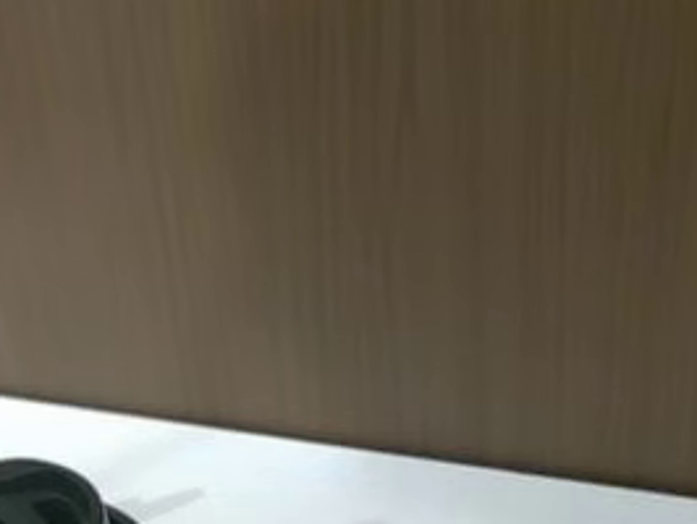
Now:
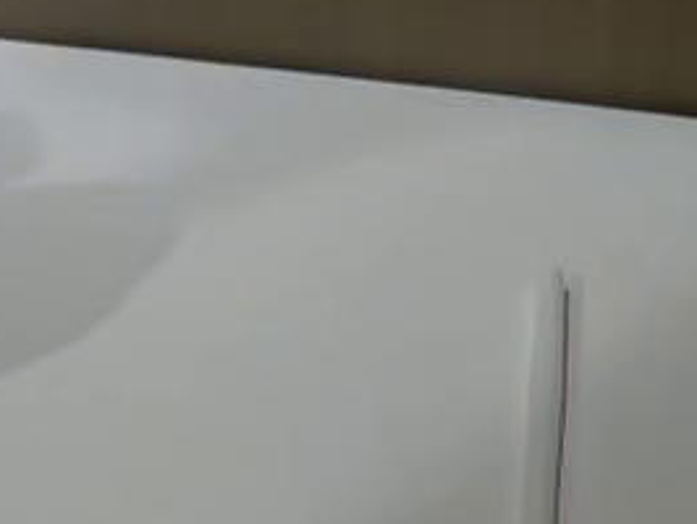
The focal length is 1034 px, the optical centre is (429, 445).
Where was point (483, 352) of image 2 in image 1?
out of view
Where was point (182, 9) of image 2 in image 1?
[519, 433]
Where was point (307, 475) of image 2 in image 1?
out of view
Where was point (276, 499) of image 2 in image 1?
out of view
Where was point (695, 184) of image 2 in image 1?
out of view
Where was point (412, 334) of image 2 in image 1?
out of view
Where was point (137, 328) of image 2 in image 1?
out of view
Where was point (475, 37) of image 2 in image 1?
out of view
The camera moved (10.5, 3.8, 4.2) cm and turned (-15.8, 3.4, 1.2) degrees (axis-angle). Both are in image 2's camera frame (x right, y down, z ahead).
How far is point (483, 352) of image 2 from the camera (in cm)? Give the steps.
In image 1: out of view, so can't triangulate
Depth ≈ 27.6 cm
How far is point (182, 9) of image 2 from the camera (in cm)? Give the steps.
In image 1: (519, 433)
Lens distortion: small
With the camera's turn undone = (519, 433) rotated by (15.8, -3.4, -1.2) degrees = (456, 139)
Parallax in x = 456 - 182 = 274 px
Pixels from centre = 456 - 429 = 27 px
Depth = (focal length × move right - pixels from centre × move ahead) / parallax = (1034 × 10.5 - 27 × 4.2) / 274 = (10857 - 113.4) / 274 = 10743.6 / 274 = 39.2 cm
